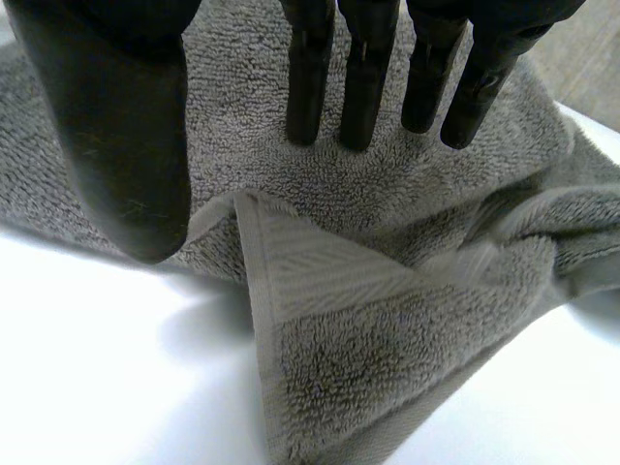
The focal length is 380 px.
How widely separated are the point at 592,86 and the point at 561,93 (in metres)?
0.044

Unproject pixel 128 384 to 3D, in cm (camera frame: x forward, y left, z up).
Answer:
(19.3, 9.1, -7.9)

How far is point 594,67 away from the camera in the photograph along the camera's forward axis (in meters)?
0.616

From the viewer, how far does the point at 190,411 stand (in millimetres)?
190

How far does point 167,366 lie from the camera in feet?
0.658

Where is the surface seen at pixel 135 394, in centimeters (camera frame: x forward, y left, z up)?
(19.1, 8.6, -8.3)

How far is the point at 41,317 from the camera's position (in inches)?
8.06

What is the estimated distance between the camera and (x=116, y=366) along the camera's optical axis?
197 millimetres

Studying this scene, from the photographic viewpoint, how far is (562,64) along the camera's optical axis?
64.7cm

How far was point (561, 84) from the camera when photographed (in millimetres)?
654

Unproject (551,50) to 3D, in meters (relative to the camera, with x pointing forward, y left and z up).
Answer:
(0.653, -0.424, 0.309)

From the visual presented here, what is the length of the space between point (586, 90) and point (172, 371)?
0.755m

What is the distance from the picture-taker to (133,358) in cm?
20.0

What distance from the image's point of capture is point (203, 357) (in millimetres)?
206
